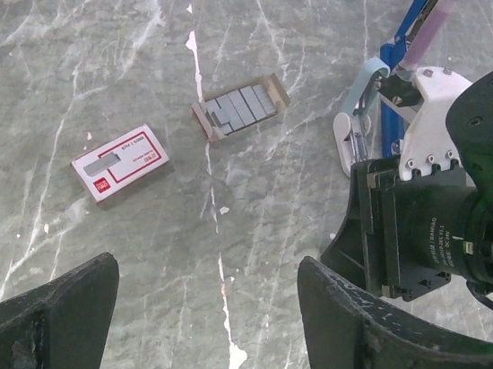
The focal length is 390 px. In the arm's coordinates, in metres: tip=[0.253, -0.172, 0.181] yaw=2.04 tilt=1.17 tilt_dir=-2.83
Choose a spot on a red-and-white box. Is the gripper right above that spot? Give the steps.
Red-and-white box: pixel (116, 163)
Going straight down, the gripper lands at: (141, 290)
Offset right in the picture ≈ -0.029 m
Offset up in the picture ≈ 0.096 m
Picture right, in the arm's axes = (cos(yaw), sin(yaw)) = (cos(2.04), sin(2.04)) = (-0.452, 0.892)
Picture up, in the arm's axes = (-sin(yaw), cos(yaw)) = (-0.892, -0.452)
Move = offset right × picture right + offset up × picture up = -0.029 × (-0.452, 0.892) + 0.096 × (-0.892, -0.452) = (-0.073, -0.069) m
New position = tip + move = (0.253, -0.172) + (-0.073, -0.069) = (0.180, -0.241) m
Distance to move = √((-0.073)² + (-0.069)²) = 0.100 m
Lined up (within 0.02 m)? 0.100 ≥ 0.02, so no
